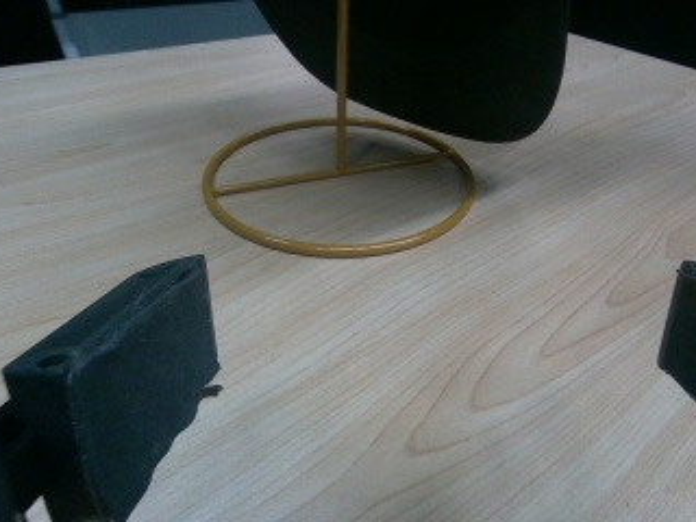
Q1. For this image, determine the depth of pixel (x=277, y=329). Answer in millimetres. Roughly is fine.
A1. 193 mm

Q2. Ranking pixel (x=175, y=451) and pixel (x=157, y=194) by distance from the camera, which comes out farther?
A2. pixel (x=157, y=194)

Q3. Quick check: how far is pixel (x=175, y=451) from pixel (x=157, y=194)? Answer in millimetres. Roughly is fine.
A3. 163 mm

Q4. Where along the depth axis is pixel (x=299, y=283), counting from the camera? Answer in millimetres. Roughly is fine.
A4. 214 mm

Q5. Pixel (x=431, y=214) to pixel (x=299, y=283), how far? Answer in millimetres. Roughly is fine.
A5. 87 mm

